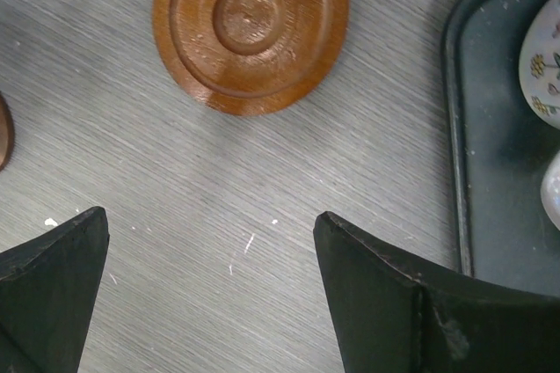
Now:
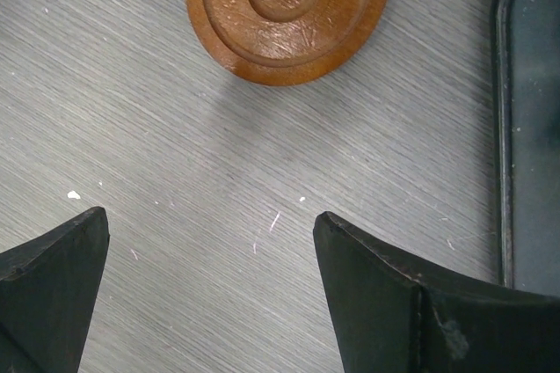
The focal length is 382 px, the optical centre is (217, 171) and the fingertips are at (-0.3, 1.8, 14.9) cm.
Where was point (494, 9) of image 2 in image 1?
[444, 43]
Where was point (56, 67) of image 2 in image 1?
[30, 98]
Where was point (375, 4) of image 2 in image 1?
[335, 39]
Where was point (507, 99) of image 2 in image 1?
[459, 128]
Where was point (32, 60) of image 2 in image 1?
[6, 91]
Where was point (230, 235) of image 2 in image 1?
[207, 258]
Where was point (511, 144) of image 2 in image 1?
[465, 167]
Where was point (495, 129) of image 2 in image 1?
[450, 154]
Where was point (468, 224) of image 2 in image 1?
[431, 242]
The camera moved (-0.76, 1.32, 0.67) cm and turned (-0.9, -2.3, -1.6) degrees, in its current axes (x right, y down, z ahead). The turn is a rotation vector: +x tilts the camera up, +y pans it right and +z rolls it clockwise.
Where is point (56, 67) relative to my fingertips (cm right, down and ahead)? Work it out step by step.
Same point in image 1: (30, 98)
Lens distortion: small
Without the rotation = (30, 98) rotated by (0.9, 2.3, 1.6) degrees = (50, 88)
Shift in y = 88 - 67 = 21 px
Pixels from centre = 88 - 171 = -83 px
Depth = (focal length × move down - pixels from centre × move ahead) / shift = (382 × 1.32 - (-83) × 0.67) / 21 = (504.24 - (-55.61)) / 21 = 559.85 / 21 = 26.7 cm
Right of the camera ≈ -11.4 cm
Down from the camera ≈ -7.4 cm
Offset = (right, down, depth) - fingertips = (-11.4, -7.4, 26.7) - (-0.3, 1.8, 14.9) = (-11.1, -9.2, 11.8) cm
Between the fingers? no
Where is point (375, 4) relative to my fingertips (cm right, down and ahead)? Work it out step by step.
Same point in image 1: (335, 39)
Lens distortion: small
Without the rotation = (335, 39) rotated by (0.9, 2.3, 1.6) degrees = (357, 34)
Shift in y = 34 - 4 = 30 px
Pixels from centre = 34 - 171 = -137 px
Depth = (focal length × move down - pixels from centre × move ahead) / shift = (382 × 1.32 - (-137) × 0.67) / 30 = (504.24 - (-91.79)) / 30 = 596.03 / 30 = 19.9 cm
Right of the camera = (x - centre x) × depth / focal length = (375 - 217) × 19.9 / 382 = 8.2 cm
Down from the camera = (y - centre y) × depth / focal length = (4 - 171) × 19.9 / 382 = -8.7 cm
Offset = (right, down, depth) - fingertips = (8.2, -8.7, 19.9) - (-0.3, 1.8, 14.9) = (8.5, -10.5, 5.0) cm
Between the fingers? no
